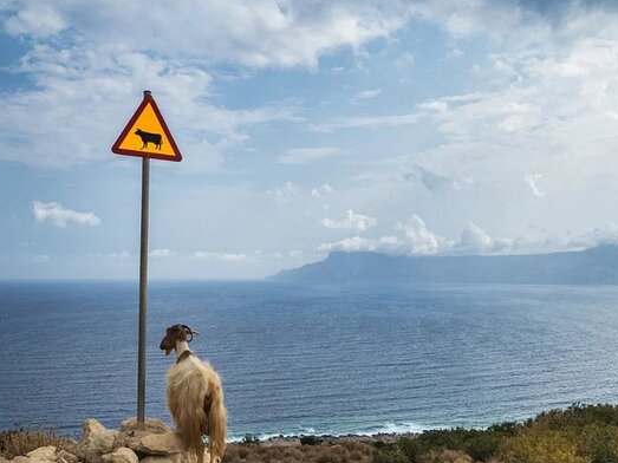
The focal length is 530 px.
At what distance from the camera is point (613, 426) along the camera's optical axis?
12.2 m

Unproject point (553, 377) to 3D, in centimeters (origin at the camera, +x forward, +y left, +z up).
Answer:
(6504, -2902, -1742)

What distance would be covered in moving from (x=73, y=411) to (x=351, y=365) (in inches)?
1413

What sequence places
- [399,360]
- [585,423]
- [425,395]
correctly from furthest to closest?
[399,360]
[425,395]
[585,423]

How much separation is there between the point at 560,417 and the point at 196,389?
1561 cm

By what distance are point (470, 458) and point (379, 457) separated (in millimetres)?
2597

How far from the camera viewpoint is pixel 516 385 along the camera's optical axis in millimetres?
62577

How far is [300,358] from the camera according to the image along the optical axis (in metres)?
76.7

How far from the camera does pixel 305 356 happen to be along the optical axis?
7840 cm

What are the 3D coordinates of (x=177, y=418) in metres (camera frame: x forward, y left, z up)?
(6.85, 1.71, -2.44)

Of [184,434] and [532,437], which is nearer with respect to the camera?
[184,434]

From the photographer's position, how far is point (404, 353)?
79.9m

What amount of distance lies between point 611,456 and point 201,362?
885 centimetres

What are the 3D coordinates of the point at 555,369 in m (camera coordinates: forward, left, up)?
(69.09, -31.11, -17.45)

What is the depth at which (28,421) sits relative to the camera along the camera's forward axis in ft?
161

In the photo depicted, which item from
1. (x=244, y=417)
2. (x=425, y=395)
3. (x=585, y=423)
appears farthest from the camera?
(x=425, y=395)

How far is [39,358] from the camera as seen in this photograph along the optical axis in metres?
75.8

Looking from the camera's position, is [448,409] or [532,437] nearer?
[532,437]

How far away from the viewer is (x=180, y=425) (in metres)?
6.86

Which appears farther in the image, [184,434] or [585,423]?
[585,423]

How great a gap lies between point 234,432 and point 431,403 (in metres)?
22.2

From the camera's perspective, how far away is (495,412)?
5315 cm

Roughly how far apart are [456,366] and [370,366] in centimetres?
1115
